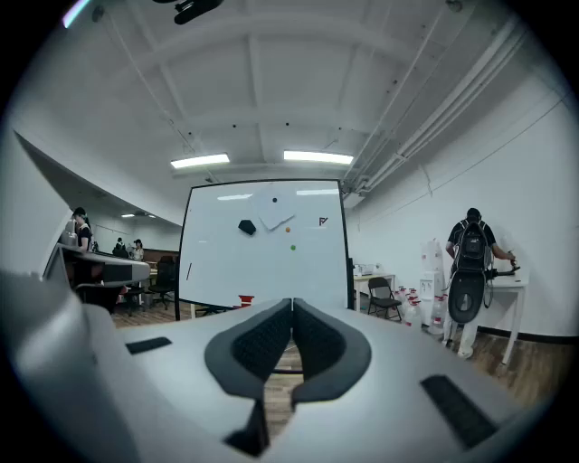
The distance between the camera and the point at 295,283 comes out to 0.82 metres.
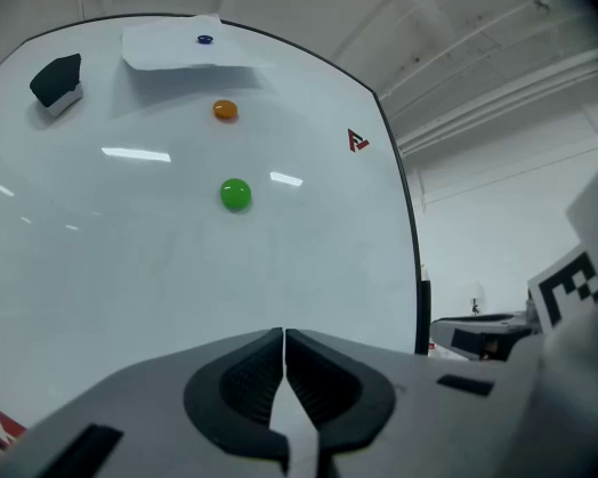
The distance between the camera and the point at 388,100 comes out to 2.00 metres.
